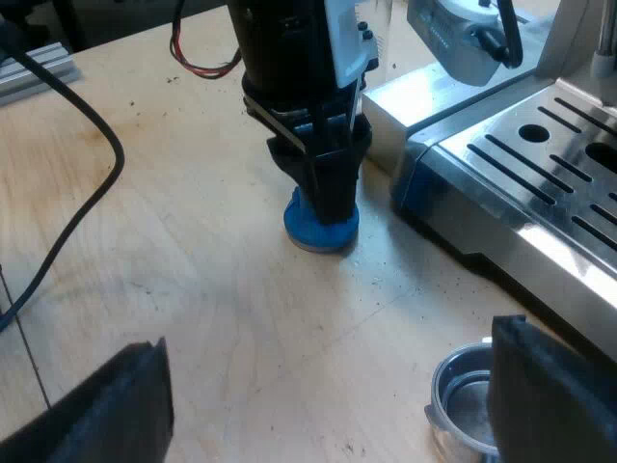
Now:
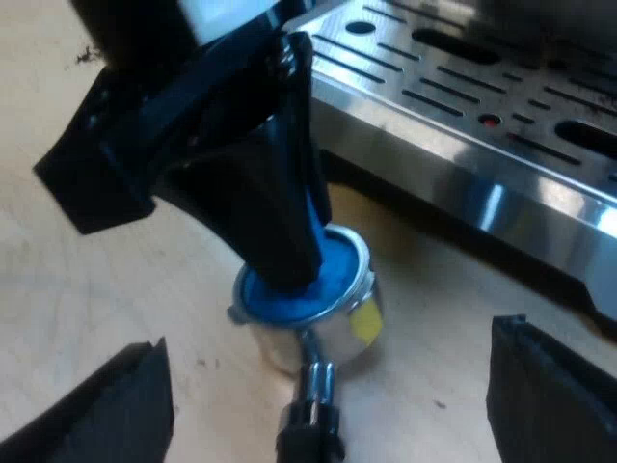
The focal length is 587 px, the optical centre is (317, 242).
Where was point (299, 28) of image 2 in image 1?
[472, 125]
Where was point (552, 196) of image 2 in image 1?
out of view
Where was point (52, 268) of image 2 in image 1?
[226, 324]
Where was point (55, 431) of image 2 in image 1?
on the gripper
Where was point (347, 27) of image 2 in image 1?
[521, 131]
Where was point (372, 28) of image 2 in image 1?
[546, 135]
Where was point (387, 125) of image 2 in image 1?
[552, 253]
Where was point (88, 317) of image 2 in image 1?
[254, 380]
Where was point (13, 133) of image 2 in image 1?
[196, 176]
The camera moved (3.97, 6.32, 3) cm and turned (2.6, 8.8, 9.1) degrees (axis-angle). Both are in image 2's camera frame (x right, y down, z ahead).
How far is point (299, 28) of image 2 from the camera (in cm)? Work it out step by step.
In image 1: (472, 125)
Lens distortion: small
With the camera's turn undone = (472, 125) rotated by (-2.6, -8.8, -9.1) degrees = (361, 140)
Parallax in y = 140 − 28 = 112 px
Pixels from centre = 140 − 242 = -102 px
Depth = (focal length × move down − pixels from centre × move ahead) ÷ parallax = (587 × 6.32 − (-102) × 3) ÷ 112 = (3709.84 − (-306)) ÷ 112 = 4015.84 ÷ 112 = 35.9 cm
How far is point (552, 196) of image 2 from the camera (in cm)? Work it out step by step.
In image 1: out of view, so can't triangulate
Depth ≈ 25.4 cm
